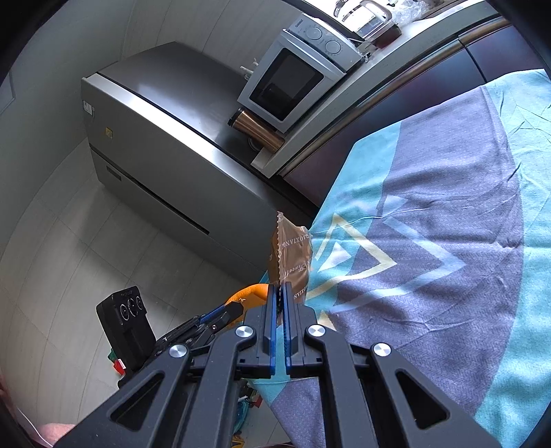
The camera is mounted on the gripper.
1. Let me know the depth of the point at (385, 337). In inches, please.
5.2in.
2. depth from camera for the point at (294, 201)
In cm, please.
77.4cm.
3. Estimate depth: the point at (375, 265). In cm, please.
18.5cm.
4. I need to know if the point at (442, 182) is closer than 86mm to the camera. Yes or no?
No.
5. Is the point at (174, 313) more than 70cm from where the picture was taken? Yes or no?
Yes.
